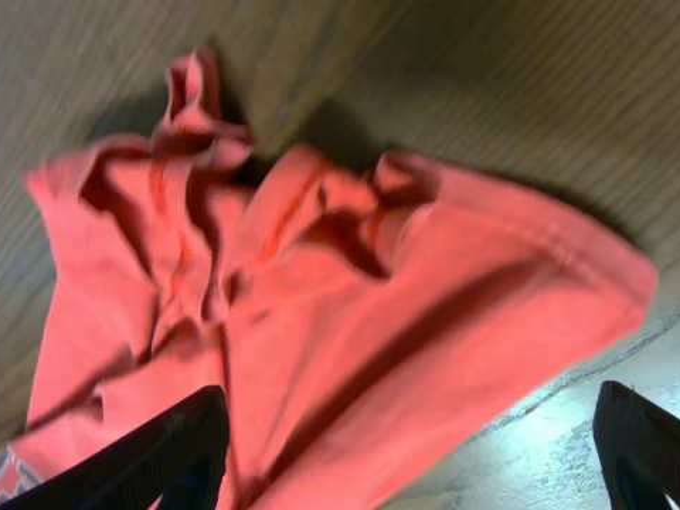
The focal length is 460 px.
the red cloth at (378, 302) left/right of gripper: Left
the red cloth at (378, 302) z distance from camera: 8.4 in
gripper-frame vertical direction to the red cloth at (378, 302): Down
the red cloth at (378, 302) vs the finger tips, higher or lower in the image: Higher
